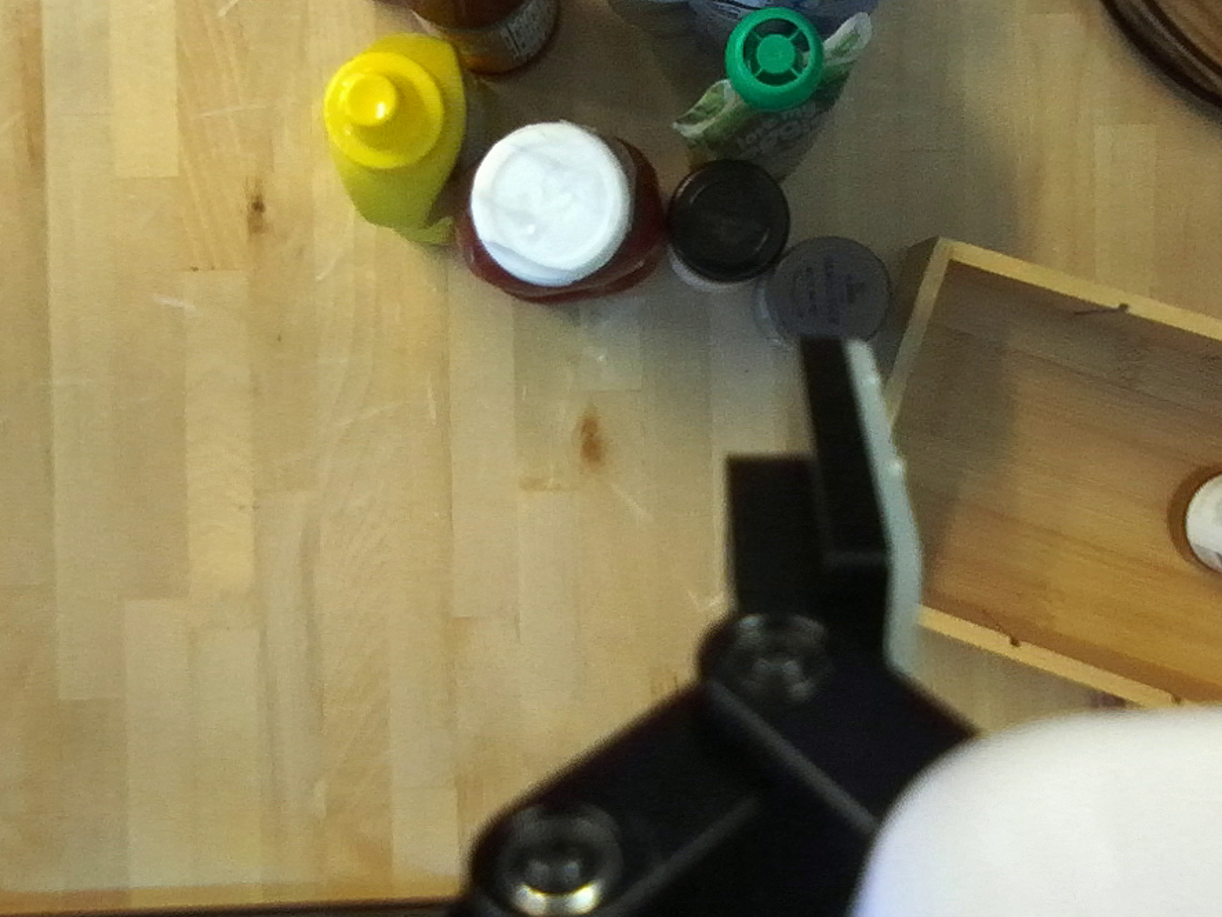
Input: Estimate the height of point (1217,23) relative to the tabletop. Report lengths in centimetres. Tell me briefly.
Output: Its height is 2.6 centimeters.
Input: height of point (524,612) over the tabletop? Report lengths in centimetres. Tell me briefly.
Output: It's 0.0 centimeters up.
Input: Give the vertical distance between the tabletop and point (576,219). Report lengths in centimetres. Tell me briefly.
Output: Its height is 14.8 centimeters.
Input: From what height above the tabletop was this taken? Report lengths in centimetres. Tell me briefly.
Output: It's 62.6 centimeters up.
